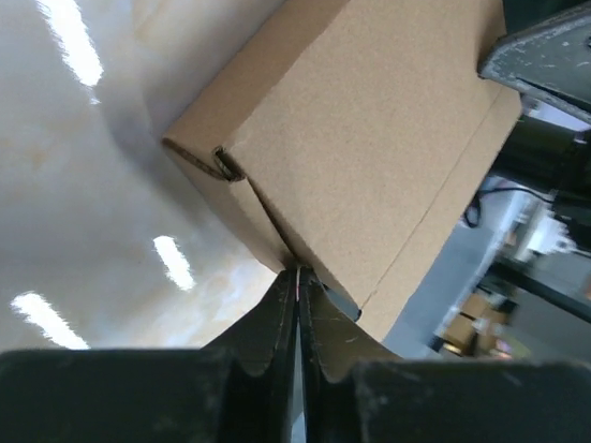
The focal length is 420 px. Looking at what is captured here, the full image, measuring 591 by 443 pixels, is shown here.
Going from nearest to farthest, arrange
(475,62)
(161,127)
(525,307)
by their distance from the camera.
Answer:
(161,127) → (475,62) → (525,307)

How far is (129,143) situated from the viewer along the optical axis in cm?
10.4

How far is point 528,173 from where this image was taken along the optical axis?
38.2 cm

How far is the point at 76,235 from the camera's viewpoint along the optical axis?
10.4 cm

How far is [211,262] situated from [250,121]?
2.80 inches

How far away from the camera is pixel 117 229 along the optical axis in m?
0.113

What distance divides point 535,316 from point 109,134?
15.220 ft

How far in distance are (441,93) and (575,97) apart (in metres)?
0.057

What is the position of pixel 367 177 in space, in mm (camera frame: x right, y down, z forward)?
(22, -14, 130)

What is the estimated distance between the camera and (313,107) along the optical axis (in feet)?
0.356

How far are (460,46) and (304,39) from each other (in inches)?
2.77

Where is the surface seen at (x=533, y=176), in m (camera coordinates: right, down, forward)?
(0.217, -0.041, 0.380)

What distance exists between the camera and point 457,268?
0.617 metres

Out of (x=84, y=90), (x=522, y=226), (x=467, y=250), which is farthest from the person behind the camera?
(x=522, y=226)

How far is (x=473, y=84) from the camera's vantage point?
6.25 inches

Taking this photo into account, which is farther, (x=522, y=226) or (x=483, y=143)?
(x=522, y=226)

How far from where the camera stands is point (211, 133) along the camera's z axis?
98 millimetres

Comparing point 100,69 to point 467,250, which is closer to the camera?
point 100,69

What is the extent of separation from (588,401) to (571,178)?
1.280 feet

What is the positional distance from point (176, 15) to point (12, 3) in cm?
3.5

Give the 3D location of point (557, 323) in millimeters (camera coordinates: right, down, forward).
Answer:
(2480, 966, 3932)

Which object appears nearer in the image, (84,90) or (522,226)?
(84,90)

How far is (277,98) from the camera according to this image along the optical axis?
100mm
